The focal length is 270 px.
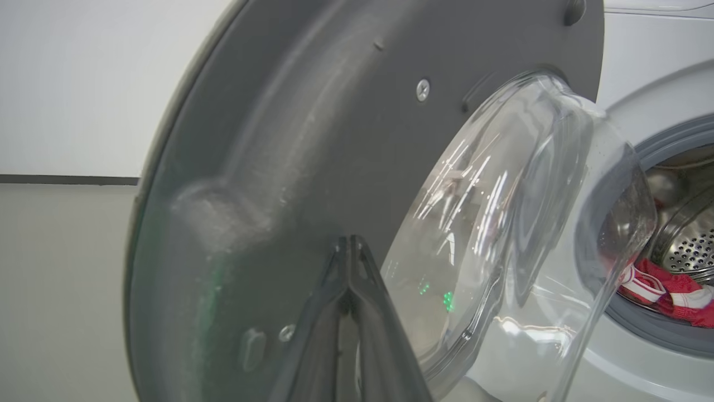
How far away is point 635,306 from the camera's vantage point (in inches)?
14.73

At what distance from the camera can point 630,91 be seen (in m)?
0.298

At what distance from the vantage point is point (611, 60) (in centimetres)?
30.2

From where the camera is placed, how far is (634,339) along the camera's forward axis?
37.8 cm

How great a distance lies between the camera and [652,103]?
295 mm

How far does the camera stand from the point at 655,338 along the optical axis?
36.2 centimetres

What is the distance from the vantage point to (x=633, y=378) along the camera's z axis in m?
0.379

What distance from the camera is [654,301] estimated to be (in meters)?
0.371

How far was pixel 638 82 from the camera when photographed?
293mm
